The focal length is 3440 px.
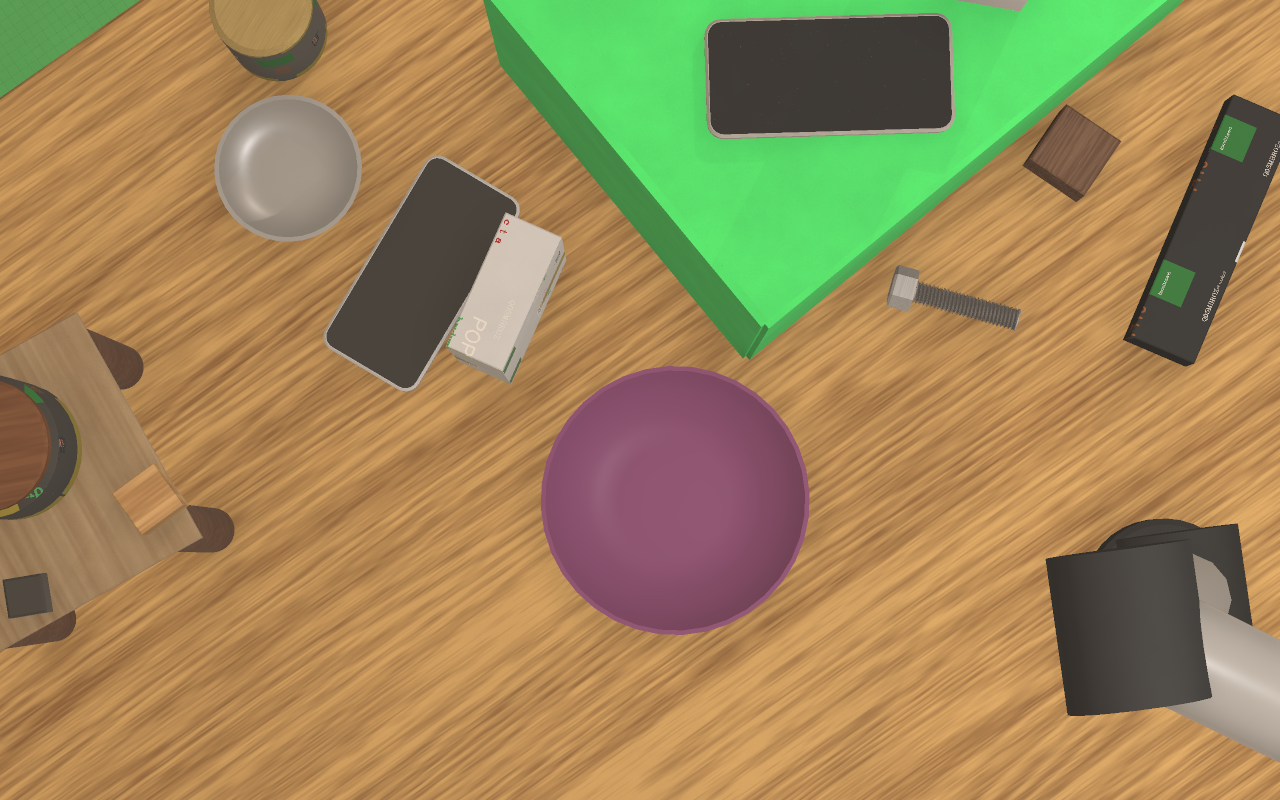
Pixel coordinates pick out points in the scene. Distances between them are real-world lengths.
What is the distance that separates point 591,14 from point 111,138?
17.95 inches

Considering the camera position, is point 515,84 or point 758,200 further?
point 515,84

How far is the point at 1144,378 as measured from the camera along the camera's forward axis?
2.308 meters

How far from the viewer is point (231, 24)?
2194 millimetres

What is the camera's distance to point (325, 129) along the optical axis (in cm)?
230.5

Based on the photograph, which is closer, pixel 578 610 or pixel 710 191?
pixel 710 191

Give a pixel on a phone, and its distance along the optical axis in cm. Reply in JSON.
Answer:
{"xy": [829, 76], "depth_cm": 199.0}

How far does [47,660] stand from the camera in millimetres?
2297

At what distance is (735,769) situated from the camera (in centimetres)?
229.5

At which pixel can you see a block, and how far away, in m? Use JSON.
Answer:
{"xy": [27, 595], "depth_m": 2.049}

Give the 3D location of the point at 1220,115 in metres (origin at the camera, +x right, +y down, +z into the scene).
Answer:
(0.389, -0.191, 2.302)

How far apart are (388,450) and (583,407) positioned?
139 mm

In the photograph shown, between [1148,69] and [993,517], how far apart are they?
32.0cm

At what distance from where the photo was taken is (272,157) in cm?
230.9

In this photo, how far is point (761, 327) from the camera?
6.572 feet

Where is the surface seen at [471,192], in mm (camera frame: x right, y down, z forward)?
(-113, -139, 2304)

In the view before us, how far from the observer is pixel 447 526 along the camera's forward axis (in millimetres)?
2302

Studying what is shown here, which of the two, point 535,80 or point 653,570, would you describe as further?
point 653,570

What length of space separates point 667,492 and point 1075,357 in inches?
11.37
